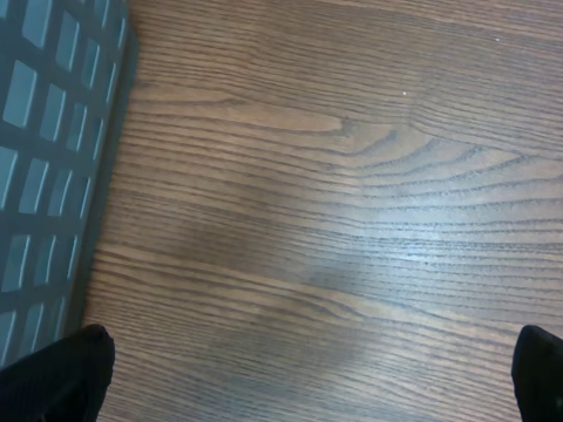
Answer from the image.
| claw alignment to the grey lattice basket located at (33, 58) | 11.8 centimeters to the left, 6.0 centimeters up |
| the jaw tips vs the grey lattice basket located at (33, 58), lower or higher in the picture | lower |
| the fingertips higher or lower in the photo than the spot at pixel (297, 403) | higher |
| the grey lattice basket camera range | 16.3 centimeters |
